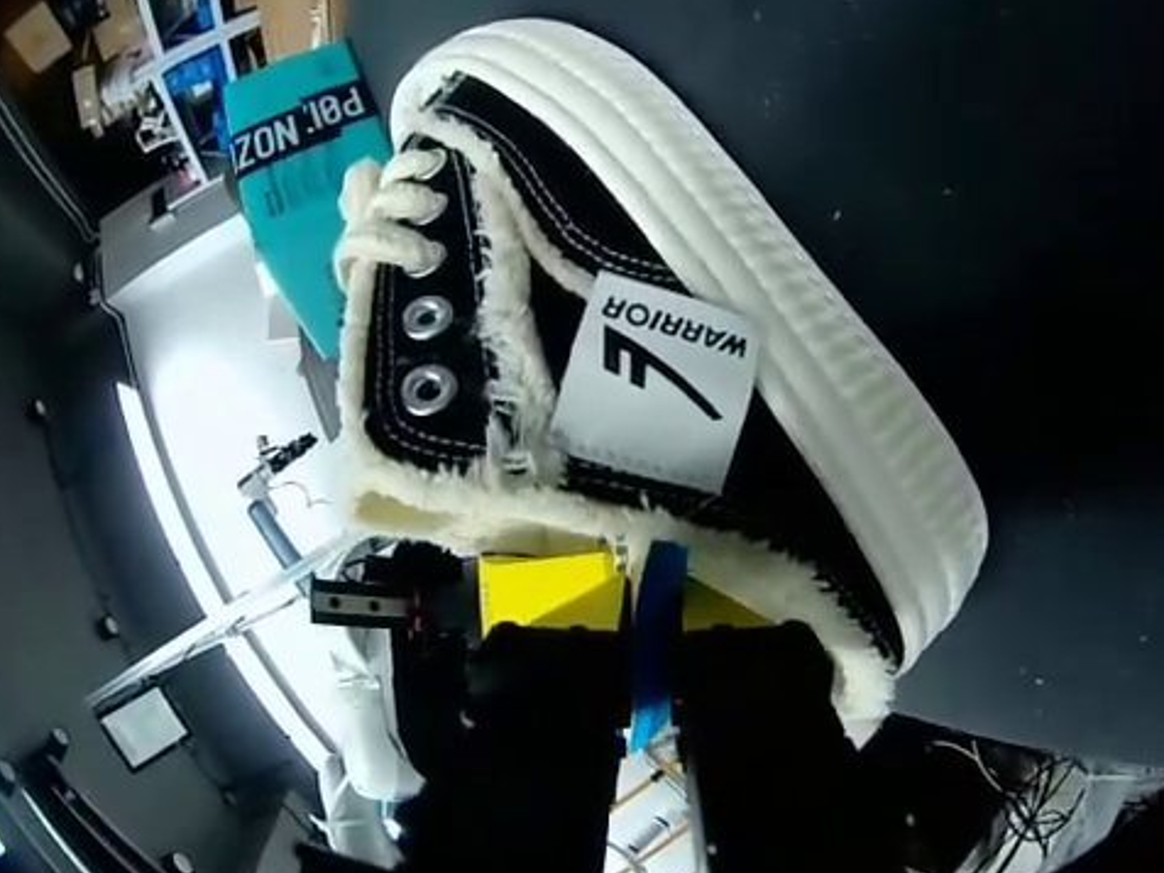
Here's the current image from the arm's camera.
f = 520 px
Input: Which sits closer to the camera, the teal shoebox at column 302, row 116 or the white label at column 661, row 375, in this frame? Answer in a sentence.
Output: Pretty sure it's the white label.
Input: The teal shoebox at column 302, row 116 and the shoe at column 551, row 177: distance? Tell me briefly.
Output: Estimated: 43.1 cm.
Input: Before I pick it up, is the white label at column 661, row 375 wider than 2 cm?
Output: yes
Input: Give me the depth of the shoe at column 551, row 177. Tell me briefly.
Output: Depth: 11.9 cm.
